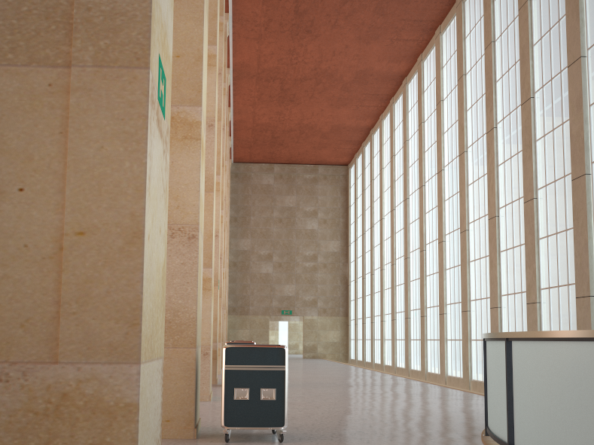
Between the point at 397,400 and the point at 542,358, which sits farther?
the point at 397,400

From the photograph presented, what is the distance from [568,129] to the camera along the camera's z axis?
21.0 metres

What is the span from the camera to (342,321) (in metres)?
58.5

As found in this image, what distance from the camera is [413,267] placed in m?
38.1

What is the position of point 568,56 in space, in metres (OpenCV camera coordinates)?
(8.21, -5.00, 20.91)

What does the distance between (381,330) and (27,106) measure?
138 ft

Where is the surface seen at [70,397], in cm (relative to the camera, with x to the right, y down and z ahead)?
(-151, 116, 431)

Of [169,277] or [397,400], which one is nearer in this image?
[169,277]

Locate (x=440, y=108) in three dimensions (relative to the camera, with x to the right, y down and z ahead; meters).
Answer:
(7.06, -5.59, 33.76)

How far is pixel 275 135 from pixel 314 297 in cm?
1514

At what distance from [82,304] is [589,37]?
19412mm

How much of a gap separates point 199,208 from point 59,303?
271 inches

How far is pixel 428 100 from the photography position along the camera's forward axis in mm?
36336

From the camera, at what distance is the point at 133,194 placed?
4589 mm

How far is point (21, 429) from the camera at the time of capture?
4.25 m

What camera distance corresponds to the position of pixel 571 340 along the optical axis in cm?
761

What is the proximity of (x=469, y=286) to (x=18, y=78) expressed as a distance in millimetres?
26163

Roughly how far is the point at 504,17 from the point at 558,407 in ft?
71.0

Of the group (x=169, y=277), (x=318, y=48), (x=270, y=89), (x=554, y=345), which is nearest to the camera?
(x=554, y=345)

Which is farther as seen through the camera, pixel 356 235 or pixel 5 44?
pixel 356 235

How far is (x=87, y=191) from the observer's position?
15.0 feet

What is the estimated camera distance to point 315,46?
36.7 metres

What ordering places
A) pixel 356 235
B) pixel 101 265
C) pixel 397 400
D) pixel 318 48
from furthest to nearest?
pixel 356 235
pixel 318 48
pixel 397 400
pixel 101 265
